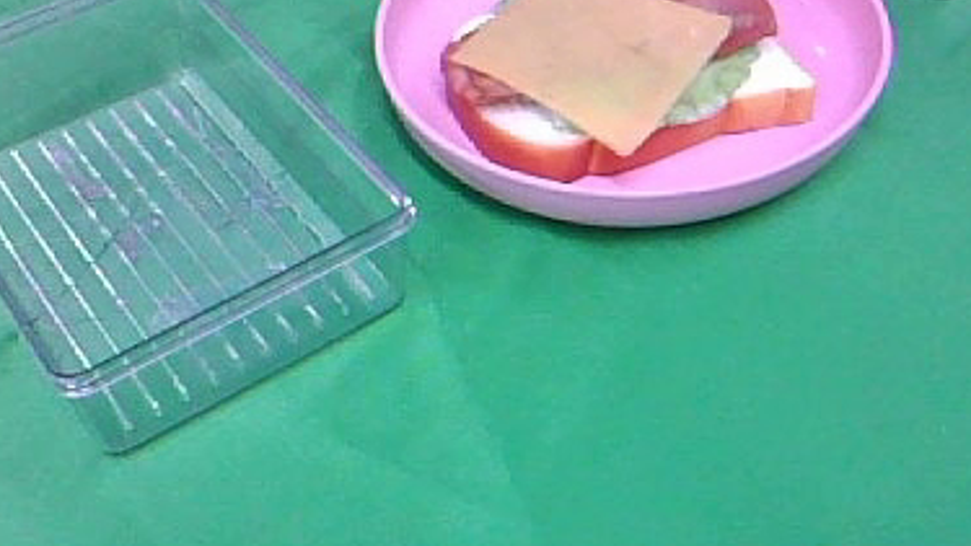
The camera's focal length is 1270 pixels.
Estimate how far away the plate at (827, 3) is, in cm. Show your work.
Physical size ≈ 20.7 cm
Edges: (376, 53), (892, 53)
Size in pixels = 892 − 376 = 516 px
Depth = focal length × physical size / size in pixels = 1270 × 20.7 / 516 = 50.9 cm
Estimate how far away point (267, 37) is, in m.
0.581
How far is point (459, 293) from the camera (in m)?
0.476
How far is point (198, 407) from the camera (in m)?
0.440
